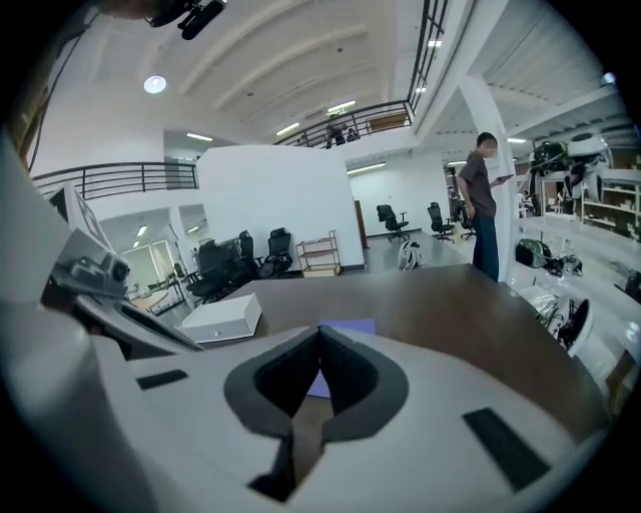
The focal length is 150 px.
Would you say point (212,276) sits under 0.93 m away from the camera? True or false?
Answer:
false
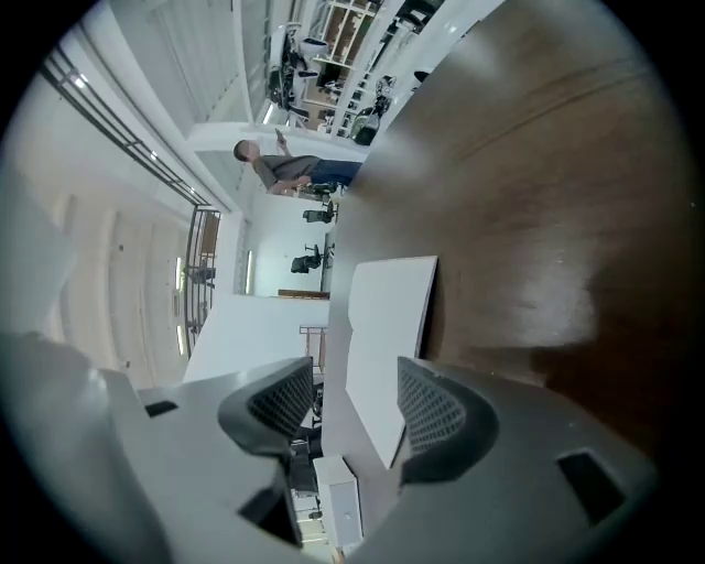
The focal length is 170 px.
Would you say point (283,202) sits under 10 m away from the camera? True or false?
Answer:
true
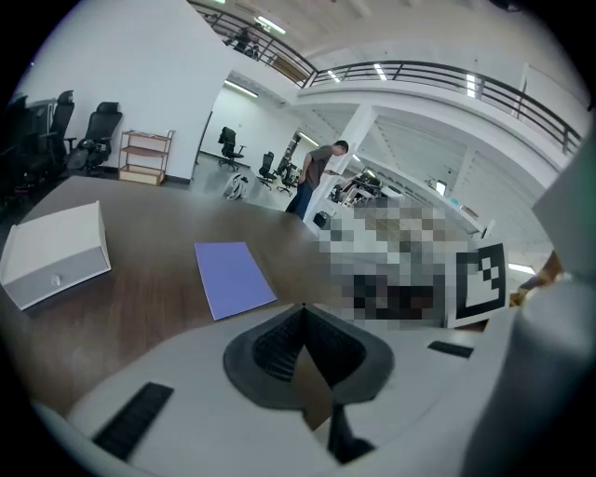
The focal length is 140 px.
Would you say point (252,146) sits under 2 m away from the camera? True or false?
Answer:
false
